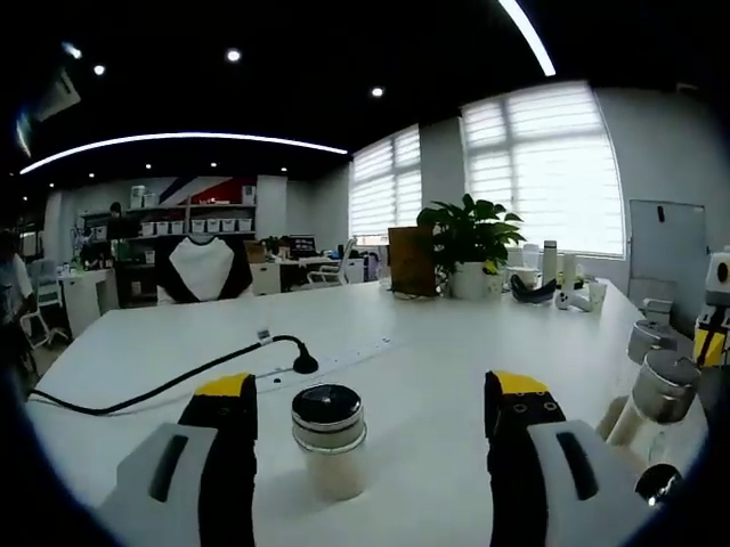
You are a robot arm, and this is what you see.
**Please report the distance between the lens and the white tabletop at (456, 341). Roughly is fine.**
427 mm or so.

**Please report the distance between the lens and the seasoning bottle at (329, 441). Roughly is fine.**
106 mm or so.

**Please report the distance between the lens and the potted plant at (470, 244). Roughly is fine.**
753 mm or so.

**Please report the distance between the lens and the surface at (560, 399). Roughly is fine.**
196 mm or so.

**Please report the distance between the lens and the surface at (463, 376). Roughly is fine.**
298 mm or so.

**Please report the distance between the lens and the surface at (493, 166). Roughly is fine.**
2135 mm or so.

